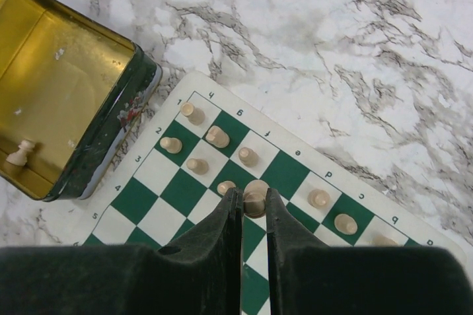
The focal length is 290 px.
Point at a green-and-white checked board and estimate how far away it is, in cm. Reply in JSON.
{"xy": [154, 199], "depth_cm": 29.6}
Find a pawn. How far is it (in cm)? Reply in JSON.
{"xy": [16, 158], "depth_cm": 30.0}
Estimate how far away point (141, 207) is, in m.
0.30
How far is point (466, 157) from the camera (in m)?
0.27
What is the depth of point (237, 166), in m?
0.29
